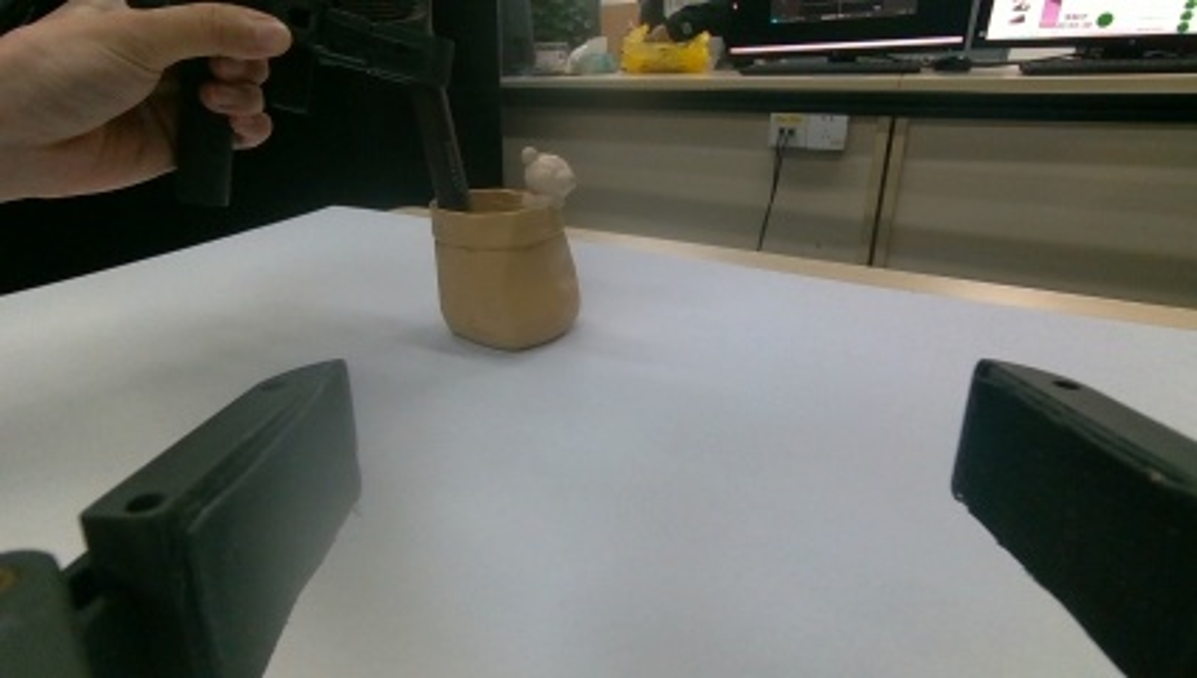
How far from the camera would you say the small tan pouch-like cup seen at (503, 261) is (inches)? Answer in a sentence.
Seen from the camera, the small tan pouch-like cup seen at (503, 261) lies at a depth of 12.9 inches.

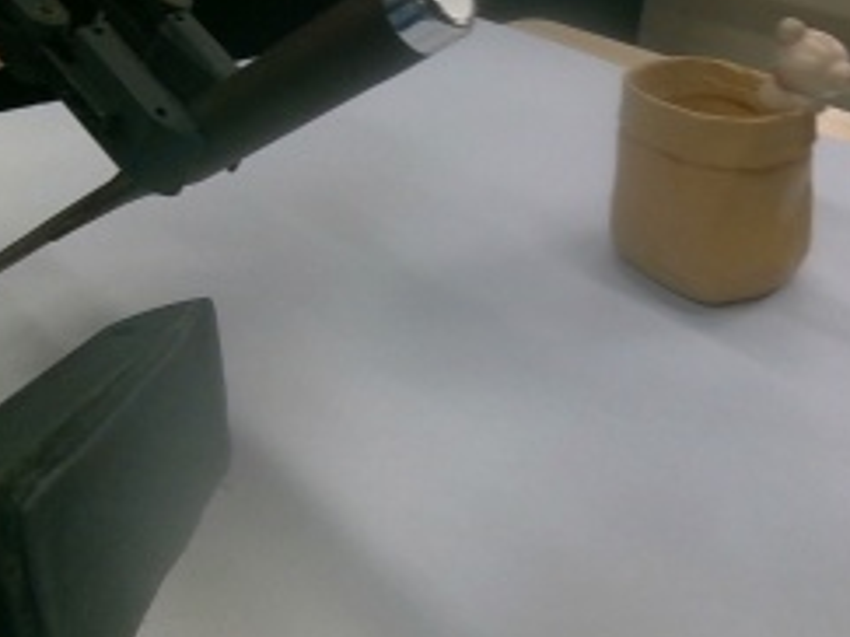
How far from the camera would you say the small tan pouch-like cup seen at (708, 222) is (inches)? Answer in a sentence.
Seen from the camera, the small tan pouch-like cup seen at (708, 222) lies at a depth of 11.3 inches.

